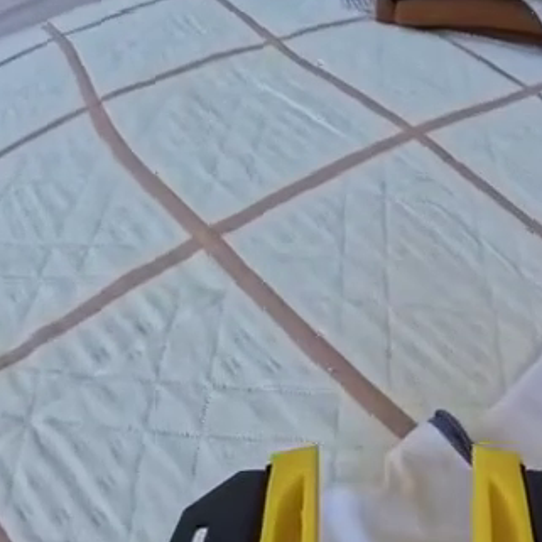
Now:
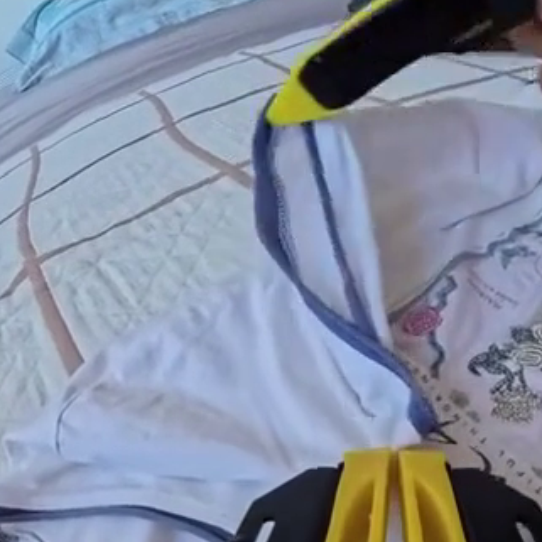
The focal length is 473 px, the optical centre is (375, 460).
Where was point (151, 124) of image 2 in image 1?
[68, 100]
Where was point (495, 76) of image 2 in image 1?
[525, 92]
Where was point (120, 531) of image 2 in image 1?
out of view
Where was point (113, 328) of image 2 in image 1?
out of view
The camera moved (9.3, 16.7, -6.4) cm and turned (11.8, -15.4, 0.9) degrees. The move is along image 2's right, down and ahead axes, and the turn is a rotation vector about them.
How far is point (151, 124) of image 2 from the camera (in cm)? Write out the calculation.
Match in image 1: (68, 100)
Lens distortion: too large to triangulate
Depth by eye ≈ 43.2 cm
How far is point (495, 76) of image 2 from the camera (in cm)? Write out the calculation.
Match in image 1: (525, 92)
Lens distortion: too large to triangulate
Depth by eye ≈ 42.2 cm
